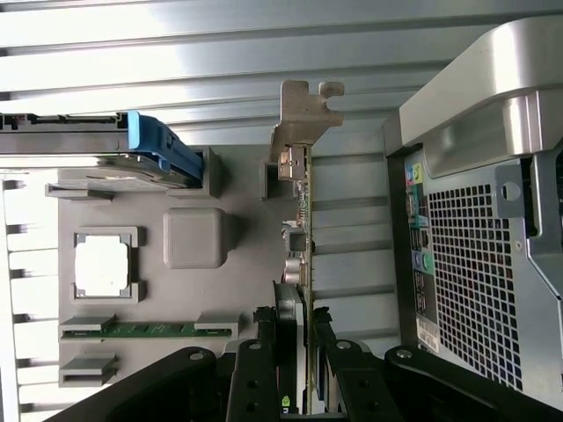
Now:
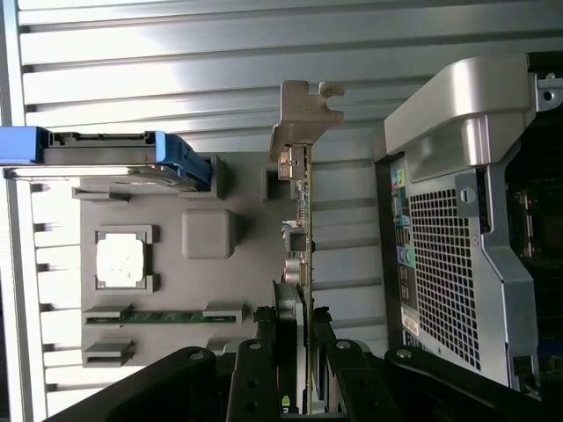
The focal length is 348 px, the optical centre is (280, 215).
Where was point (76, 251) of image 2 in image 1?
[54, 256]
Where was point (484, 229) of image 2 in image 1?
[529, 233]
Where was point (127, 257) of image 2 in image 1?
[110, 262]
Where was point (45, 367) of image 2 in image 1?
[19, 386]
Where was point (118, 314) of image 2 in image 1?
[99, 326]
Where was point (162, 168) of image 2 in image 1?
[138, 158]
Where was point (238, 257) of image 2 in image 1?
[234, 262]
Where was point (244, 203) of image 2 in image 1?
[241, 202]
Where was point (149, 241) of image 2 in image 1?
[135, 244]
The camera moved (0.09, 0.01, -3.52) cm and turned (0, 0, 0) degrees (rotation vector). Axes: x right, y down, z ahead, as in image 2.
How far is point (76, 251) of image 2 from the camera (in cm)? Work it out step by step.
Match in image 1: (54, 256)
Lens distortion: small
Corrected for the turn = (54, 256) rotated by (0, 0, 0) degrees = (54, 256)
Disparity in x = 54 − 76 = -22 px
Pixels from centre = 54 − 280 = -226 px
Depth = (focal length × move right − pixels from centre × move ahead) / disparity = (348 × 0.09 − (-226) × (-3.52)) / (-22) = (31.32 − 795.52) / (-22) = -764.2 / (-22) = 34.7 cm
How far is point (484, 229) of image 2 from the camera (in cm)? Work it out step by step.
Match in image 1: (529, 233)
Lens distortion: small
Corrected for the turn = (529, 233) rotated by (0, 0, 0) degrees = (529, 233)
Disparity in x = 529 − 484 = 45 px
Pixels from centre = 529 − 280 = 249 px
Depth = (focal length × move right − pixels from centre × move ahead) / disparity = (348 × 0.09 − 249 × (-3.52)) / 45 = (31.32 − (-876.48)) / 45 = 907.8 / 45 = 20.2 cm
